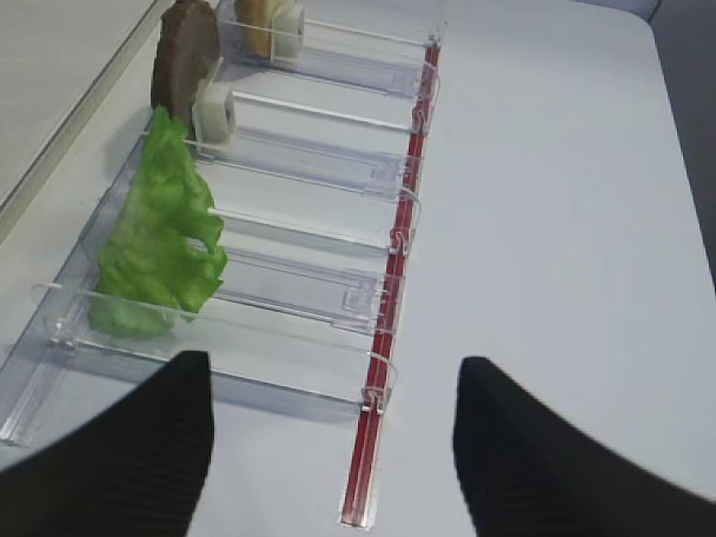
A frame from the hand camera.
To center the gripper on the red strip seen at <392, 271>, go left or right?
The red strip seen at <392, 271>? right.

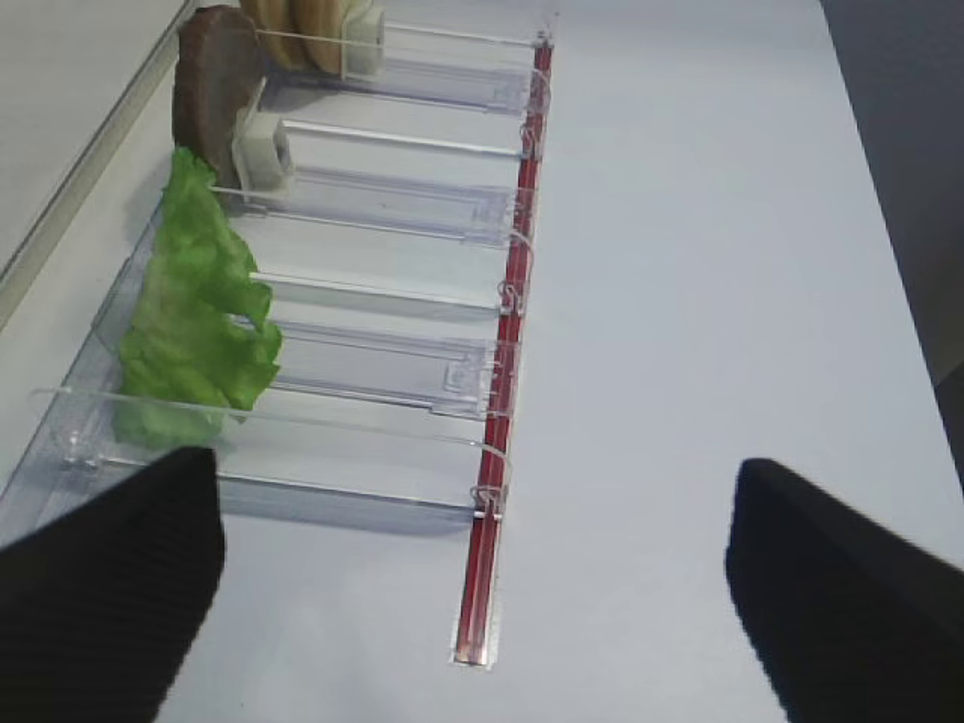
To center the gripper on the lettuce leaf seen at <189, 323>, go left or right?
The lettuce leaf seen at <189, 323>? left.

